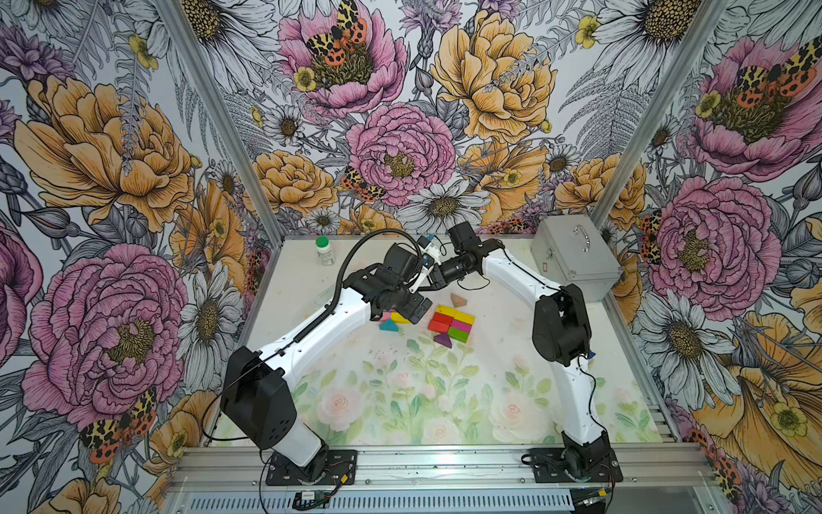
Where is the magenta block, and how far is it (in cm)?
(458, 324), 99.3 cm
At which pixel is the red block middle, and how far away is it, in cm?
(433, 325), 98.4 cm
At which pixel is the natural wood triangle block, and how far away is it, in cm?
(458, 301), 103.8 cm
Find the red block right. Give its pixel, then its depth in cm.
(445, 319), 100.4 cm
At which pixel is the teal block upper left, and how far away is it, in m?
(389, 325), 0.980 m
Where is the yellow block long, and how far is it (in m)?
(458, 315), 1.013 m
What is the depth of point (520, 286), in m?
0.650
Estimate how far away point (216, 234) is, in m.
0.904
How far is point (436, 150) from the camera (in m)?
1.008
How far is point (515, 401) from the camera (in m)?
0.862
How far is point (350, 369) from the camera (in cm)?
90.8
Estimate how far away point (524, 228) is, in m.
1.273
